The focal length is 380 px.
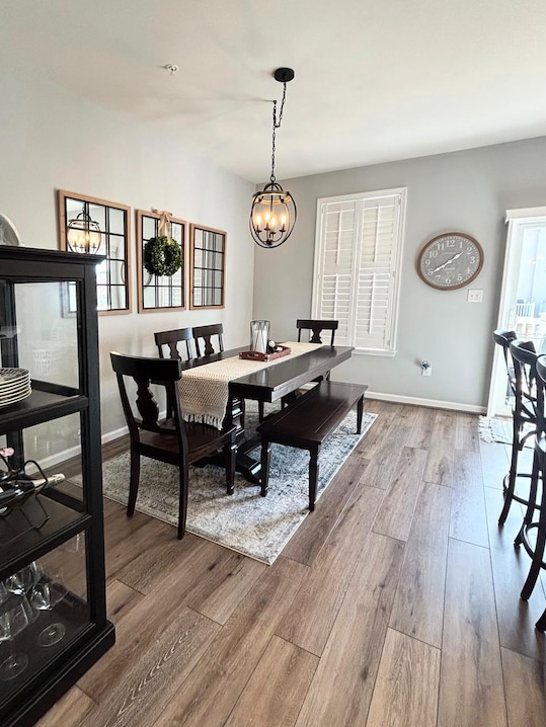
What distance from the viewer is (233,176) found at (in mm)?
4684

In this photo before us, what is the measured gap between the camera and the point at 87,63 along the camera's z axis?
2401mm

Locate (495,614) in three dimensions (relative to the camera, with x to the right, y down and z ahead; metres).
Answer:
(0.93, 1.05, 1.58)

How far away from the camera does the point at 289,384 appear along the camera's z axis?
2340 mm

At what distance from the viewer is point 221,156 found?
4.12 meters

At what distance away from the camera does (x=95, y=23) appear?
2045 millimetres

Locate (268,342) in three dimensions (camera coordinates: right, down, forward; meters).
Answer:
(-0.04, -0.18, 3.16)

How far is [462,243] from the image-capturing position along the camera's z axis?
4087 millimetres

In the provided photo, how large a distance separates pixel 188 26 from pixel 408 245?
310 cm

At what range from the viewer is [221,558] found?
1.87 m

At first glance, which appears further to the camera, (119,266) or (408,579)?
(119,266)

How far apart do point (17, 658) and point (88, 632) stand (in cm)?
21

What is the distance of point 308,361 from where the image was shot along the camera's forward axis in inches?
117

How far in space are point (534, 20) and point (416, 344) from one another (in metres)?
2.94

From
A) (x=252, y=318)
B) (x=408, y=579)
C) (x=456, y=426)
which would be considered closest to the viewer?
(x=408, y=579)

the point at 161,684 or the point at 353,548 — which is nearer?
the point at 161,684

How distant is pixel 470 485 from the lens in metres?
2.66

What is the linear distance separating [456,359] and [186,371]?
320 centimetres

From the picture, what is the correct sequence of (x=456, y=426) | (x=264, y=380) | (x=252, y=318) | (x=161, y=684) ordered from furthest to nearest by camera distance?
(x=252, y=318) > (x=456, y=426) > (x=264, y=380) > (x=161, y=684)

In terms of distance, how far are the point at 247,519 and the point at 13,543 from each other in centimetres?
129

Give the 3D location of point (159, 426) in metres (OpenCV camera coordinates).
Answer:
(-0.65, 0.36, 2.14)

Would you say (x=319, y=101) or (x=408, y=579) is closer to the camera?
(x=408, y=579)

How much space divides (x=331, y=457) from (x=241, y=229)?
330cm
